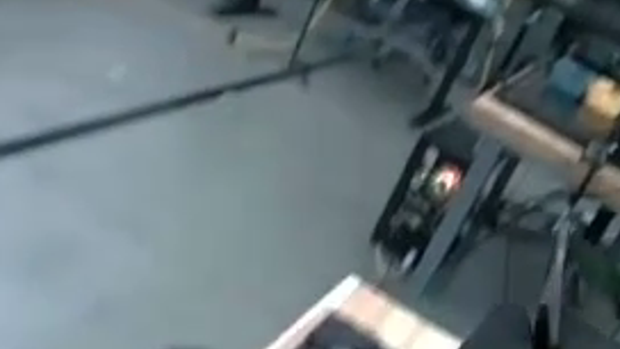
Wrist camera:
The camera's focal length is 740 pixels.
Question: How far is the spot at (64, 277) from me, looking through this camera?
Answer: 2065mm

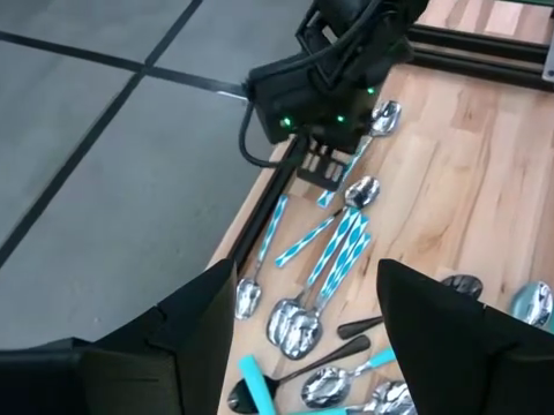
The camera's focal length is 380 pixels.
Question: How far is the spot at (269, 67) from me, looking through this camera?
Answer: 327mm

